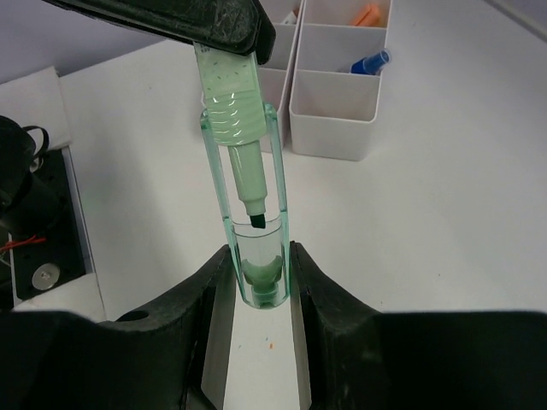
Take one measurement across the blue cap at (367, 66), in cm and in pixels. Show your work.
Physical size ~ 3.7 cm
Endpoints: (356, 73), (389, 56)
Size in the image = sqrt((389 - 356)**2 + (73 - 56)**2) = 37 px
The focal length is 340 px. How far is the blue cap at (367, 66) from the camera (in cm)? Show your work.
Distance = focal length * physical size / size in the image = 340 * 3.7 / 37 = 34.0 cm
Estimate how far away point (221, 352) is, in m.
0.10
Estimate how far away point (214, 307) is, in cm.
8.7
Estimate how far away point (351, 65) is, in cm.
40.2
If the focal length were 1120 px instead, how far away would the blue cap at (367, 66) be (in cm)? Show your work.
Distance = focal length * physical size / size in the image = 1120 * 3.7 / 37 = 112.0 cm
